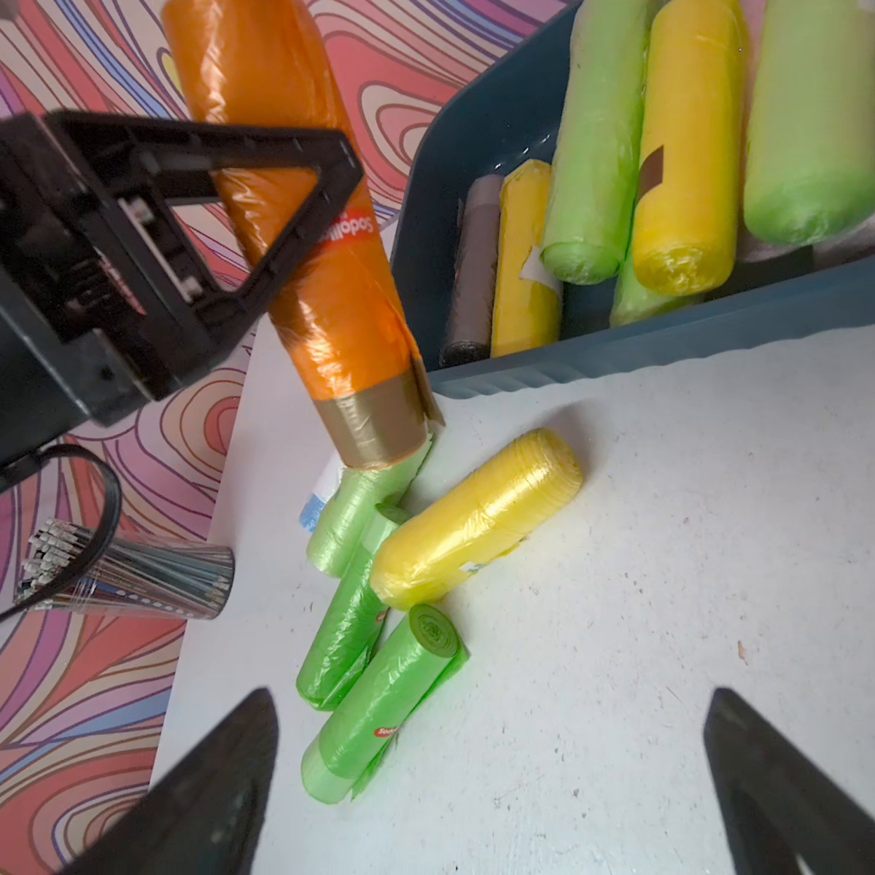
Judging by the photo, is the orange roll at pixel column 248, row 47 more to the left or more to the right than the yellow roll at pixel column 525, row 484?
(A) left
(B) right
(A)
Which vertical direction in the image is the dark teal storage box at pixel column 496, row 125 from the yellow roll at pixel column 525, row 484? Choose up or down.
(A) down
(B) up
(B)
left or right: which way does the pale green roll at pixel column 831, row 44 go to reach the orange roll at pixel column 248, row 47?
(A) left
(B) right
(A)
Does the yellow roll at pixel column 525, row 484 measure narrower than 94 mm?
(A) Yes
(B) No
(A)
Does the dark teal storage box at pixel column 496, row 125 lie closer to the camera than the pale green roll at pixel column 831, row 44, or farther from it?
(A) farther
(B) closer
(A)
Someone wants to drag the orange roll at pixel column 248, row 47 to the dark teal storage box at pixel column 496, row 125. Do they drag it right or left in the picture?
(A) left
(B) right
(B)
With respect to the camera, is the yellow roll at pixel column 525, row 484 moved farther or closer when it's brought to the pale green roll at pixel column 831, row 44?
(A) closer
(B) farther
(A)
